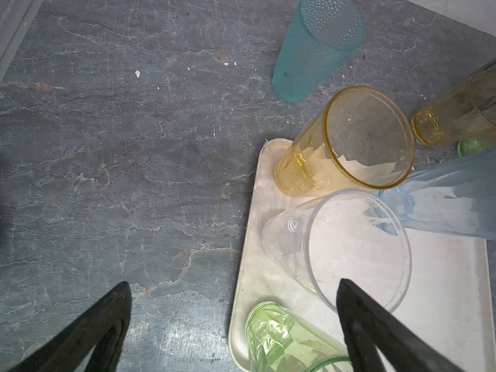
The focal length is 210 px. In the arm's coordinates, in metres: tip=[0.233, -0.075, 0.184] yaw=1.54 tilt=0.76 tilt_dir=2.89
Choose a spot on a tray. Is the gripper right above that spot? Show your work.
Tray: pixel (445, 307)
Where the gripper would land: (206, 259)
Gap right in the image: about 0.346 m
Gap up in the image: about -0.067 m
Image right, in the arm's axes = (cos(yaw), sin(yaw)) = (cos(1.54), sin(1.54)) = (0.031, 1.000)
Image up, in the arm's axes = (-sin(yaw), cos(yaw)) = (-1.000, 0.031)
Move = gap right * image right + gap up * image up = 0.346 * (0.031, 1.000) + (-0.067) * (-1.000, 0.031) = (0.078, 0.344) m
Goal = tip + move = (0.233, -0.075) + (0.078, 0.344) = (0.311, 0.269) m
Distance to move = sqrt(0.078^2 + 0.344^2) = 0.353 m
Lined up (within 0.02 m)? 0.353 >= 0.02, so no
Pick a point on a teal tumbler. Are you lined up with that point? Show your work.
Teal tumbler: pixel (302, 58)
Where the gripper would land: (206, 259)
Gap right in the image: about 0.095 m
Gap up in the image: about 0.213 m
Image right, in the arm's axes = (cos(yaw), sin(yaw)) = (cos(1.54), sin(1.54)) = (0.031, 1.000)
Image up, in the arm's axes = (-sin(yaw), cos(yaw)) = (-1.000, 0.031)
Move = gap right * image right + gap up * image up = 0.095 * (0.031, 1.000) + 0.213 * (-1.000, 0.031) = (-0.210, 0.102) m
Goal = tip + move = (0.233, -0.075) + (-0.210, 0.102) = (0.023, 0.027) m
Distance to move = sqrt((-0.210)^2 + 0.102^2) = 0.233 m
Lined up (within 0.02 m)? 0.233 >= 0.02, so no
